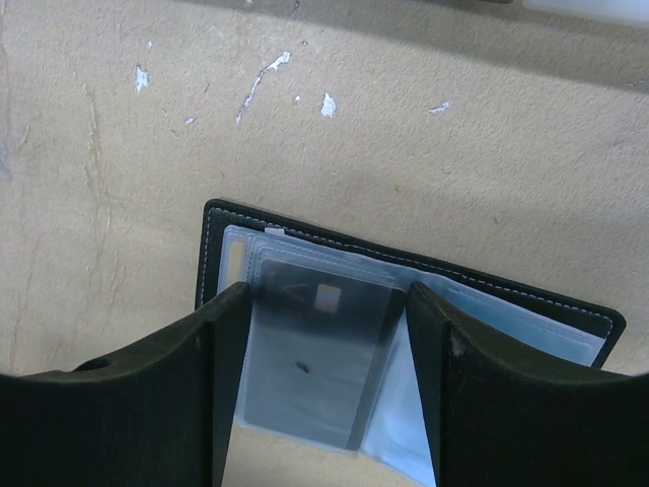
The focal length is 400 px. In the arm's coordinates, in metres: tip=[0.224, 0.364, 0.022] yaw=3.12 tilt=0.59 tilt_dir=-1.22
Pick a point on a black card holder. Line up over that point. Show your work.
Black card holder: pixel (602, 322)
Going straight down, the gripper lands at: (328, 291)
Error right in the picture ≈ 0.097 m
Error up in the picture ≈ -0.007 m
Picture right, in the arm's axes = (cos(yaw), sin(yaw)) = (cos(3.12), sin(3.12)) = (-1.000, 0.022)
Picture up, in the arm's axes = (-sin(yaw), cos(yaw)) = (-0.022, -1.000)
Move = error right * picture right + error up * picture up = 0.097 * (-1.000, 0.022) + (-0.007) * (-0.022, -1.000) = (-0.097, 0.009) m
Target = tip + move = (0.224, 0.364) + (-0.097, 0.009) = (0.127, 0.373) m
Length of the move = sqrt((-0.097)^2 + 0.009^2) = 0.097 m
Lined up before moving (within 0.02 m)? 0.097 >= 0.02, so no
